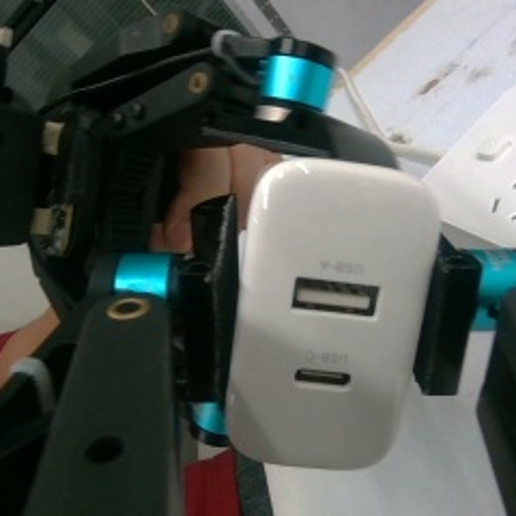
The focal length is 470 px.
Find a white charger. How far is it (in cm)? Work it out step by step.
Position in the image: (345, 220)
Edges: (307, 466), (353, 164)
Size in the image = sqrt((353 - 307)^2 + (466 - 164)^2) = 305 px
Actual size ≈ 6.1 cm
Distance from the camera = focal length * actual size / size in the image = 470 * 6.1 / 305 = 9.4 cm
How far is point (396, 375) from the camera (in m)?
0.092
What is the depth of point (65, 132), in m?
0.155
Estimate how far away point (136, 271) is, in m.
0.091
